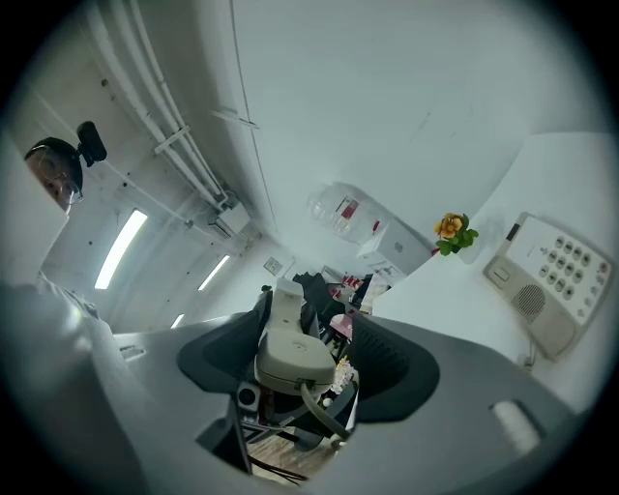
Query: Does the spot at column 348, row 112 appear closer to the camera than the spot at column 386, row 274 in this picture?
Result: Yes.
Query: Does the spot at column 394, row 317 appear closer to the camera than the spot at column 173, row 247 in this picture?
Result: Yes.
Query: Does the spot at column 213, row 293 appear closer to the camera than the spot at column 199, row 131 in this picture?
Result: No.
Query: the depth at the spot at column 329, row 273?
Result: I'd estimate 3.32 metres.
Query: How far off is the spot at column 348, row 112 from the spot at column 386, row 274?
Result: Estimated: 0.98 metres.
